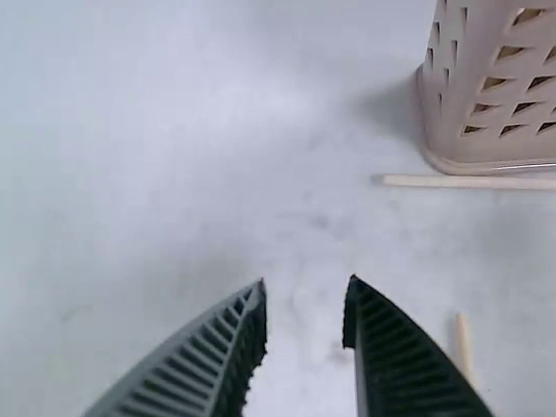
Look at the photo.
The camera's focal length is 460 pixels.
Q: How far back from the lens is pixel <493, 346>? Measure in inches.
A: 7 inches
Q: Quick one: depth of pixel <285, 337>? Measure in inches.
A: 8 inches
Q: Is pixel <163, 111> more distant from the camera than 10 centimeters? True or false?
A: True
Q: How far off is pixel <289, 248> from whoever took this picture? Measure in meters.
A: 0.21 meters
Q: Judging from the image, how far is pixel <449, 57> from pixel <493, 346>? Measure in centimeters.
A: 11 centimeters
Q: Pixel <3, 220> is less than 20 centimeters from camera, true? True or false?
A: False
